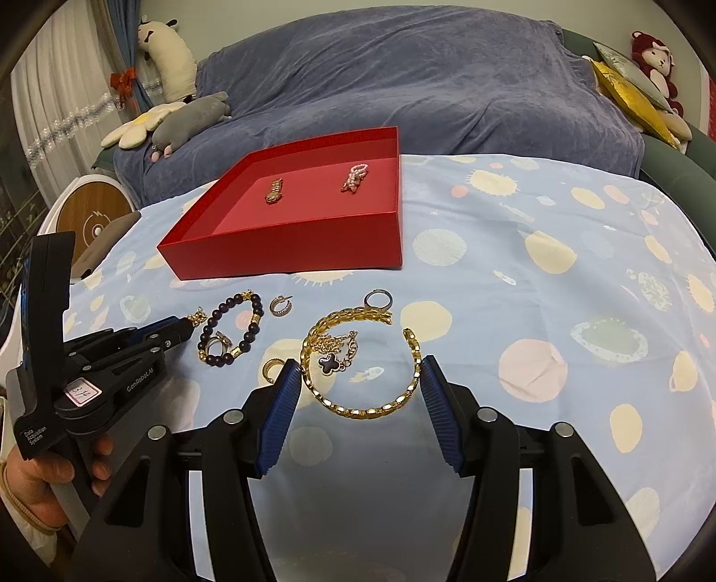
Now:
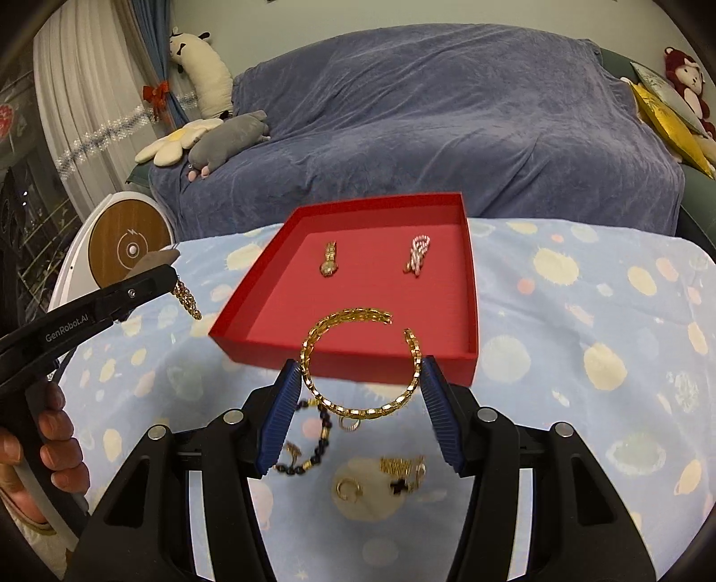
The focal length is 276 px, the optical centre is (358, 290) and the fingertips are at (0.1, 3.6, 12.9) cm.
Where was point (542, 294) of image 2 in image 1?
[476, 197]
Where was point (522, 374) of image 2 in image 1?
[458, 258]
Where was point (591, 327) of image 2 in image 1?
[531, 222]
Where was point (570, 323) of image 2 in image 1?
[507, 216]
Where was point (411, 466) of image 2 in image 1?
[342, 342]
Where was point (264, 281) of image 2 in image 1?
[213, 212]
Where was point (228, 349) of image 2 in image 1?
[176, 267]
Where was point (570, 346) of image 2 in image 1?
[510, 236]
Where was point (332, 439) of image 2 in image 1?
[263, 326]
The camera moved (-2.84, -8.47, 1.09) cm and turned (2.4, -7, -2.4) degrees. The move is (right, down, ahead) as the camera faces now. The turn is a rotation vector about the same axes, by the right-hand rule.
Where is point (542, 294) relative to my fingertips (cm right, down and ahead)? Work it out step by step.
Match in image 1: (476, 197)
Lens distortion: too large to triangulate
Depth: about 23.3 cm
Right of the camera: about 18.5 cm
Down from the camera: about 0.4 cm
From the fingertips = (right, down, depth) - fingertips = (18.5, 0.4, 23.3) - (0.1, 3.6, 12.9) = (18.4, -3.2, 10.4) cm
Between the fingers? no
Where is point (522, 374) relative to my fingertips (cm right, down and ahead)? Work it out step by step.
Match in image 1: (458, 258)
Lens distortion: too large to triangulate
Depth: about 19.4 cm
Right of the camera: about 13.7 cm
Down from the camera: about 7.0 cm
From the fingertips = (right, down, depth) - fingertips = (13.7, 7.0, 19.4) - (0.1, 3.6, 12.9) = (13.6, 3.4, 6.5) cm
Between the fingers? no
